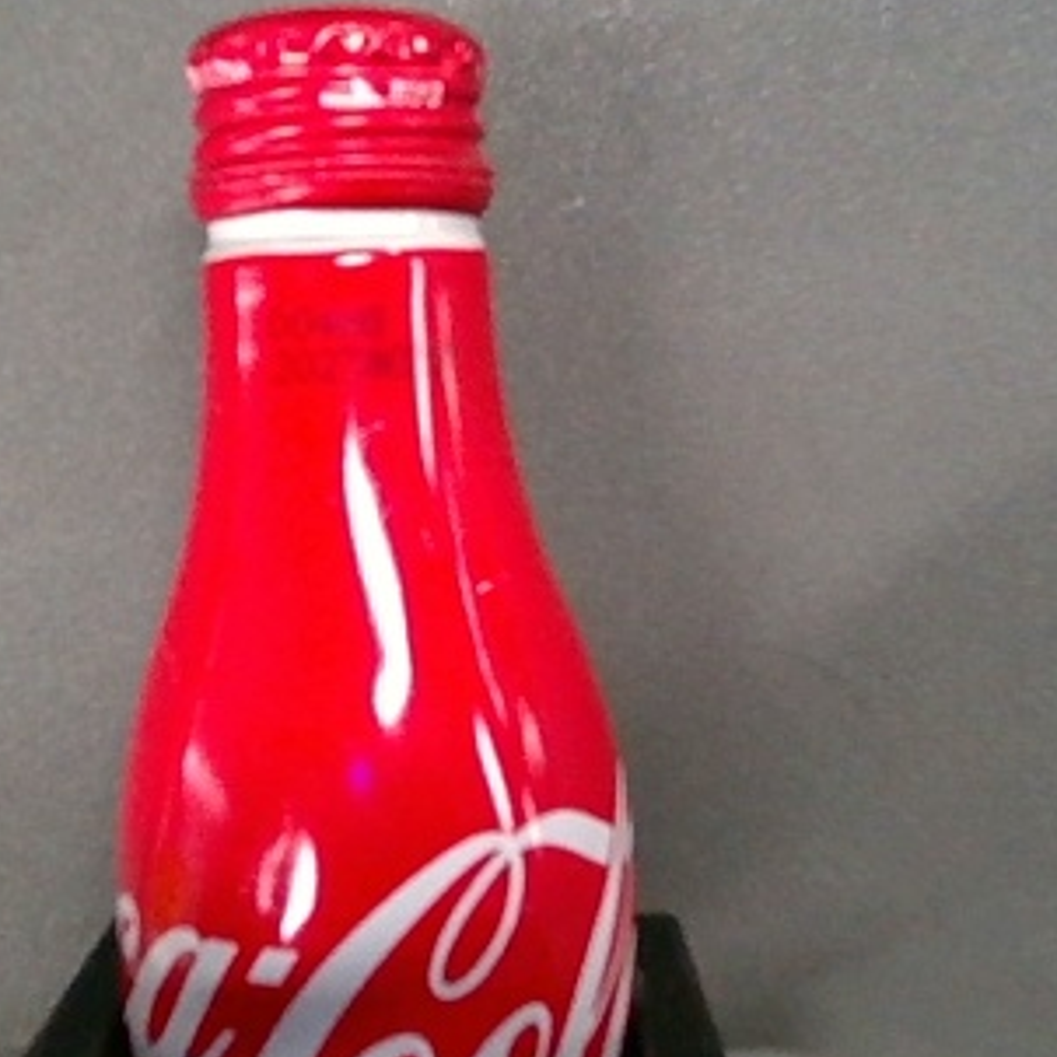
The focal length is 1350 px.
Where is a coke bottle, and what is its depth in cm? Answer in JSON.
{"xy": [372, 915], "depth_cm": 10.7}
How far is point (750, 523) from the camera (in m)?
0.159
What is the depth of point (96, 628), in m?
0.159
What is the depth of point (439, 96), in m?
0.116
